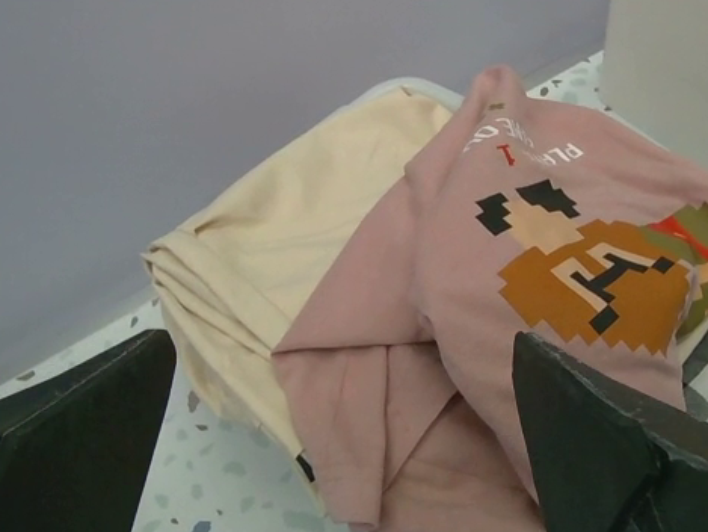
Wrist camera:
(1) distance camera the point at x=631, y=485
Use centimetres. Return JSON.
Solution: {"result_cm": 8.2}
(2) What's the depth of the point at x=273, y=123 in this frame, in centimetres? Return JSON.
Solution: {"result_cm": 52.4}
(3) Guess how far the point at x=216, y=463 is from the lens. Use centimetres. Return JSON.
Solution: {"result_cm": 44.9}
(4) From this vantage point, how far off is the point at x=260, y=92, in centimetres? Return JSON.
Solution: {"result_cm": 49.6}
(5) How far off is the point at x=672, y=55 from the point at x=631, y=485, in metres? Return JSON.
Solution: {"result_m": 0.475}
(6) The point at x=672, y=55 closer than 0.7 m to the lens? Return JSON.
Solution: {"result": true}
